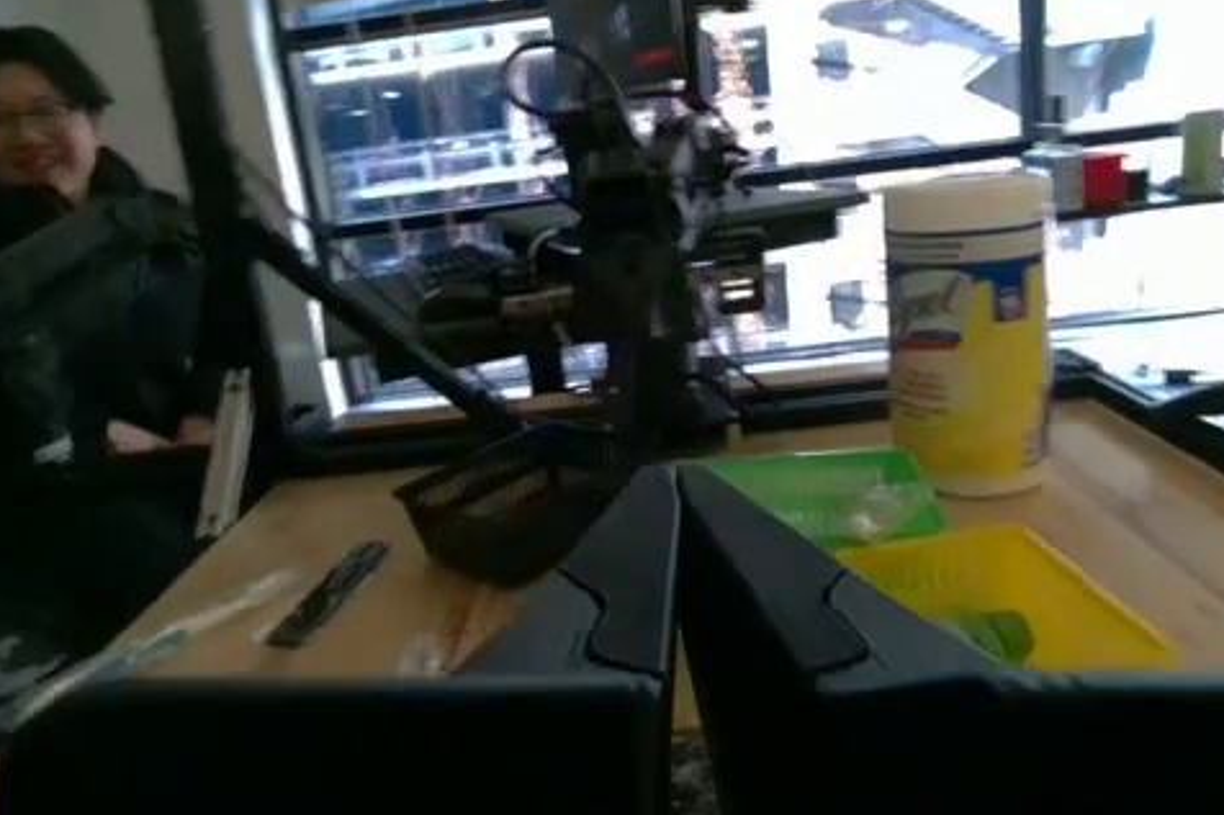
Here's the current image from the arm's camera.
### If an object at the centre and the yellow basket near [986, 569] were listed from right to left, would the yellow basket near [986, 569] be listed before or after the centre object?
before

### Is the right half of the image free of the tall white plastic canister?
no

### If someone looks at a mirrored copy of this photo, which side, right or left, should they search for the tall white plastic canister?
left

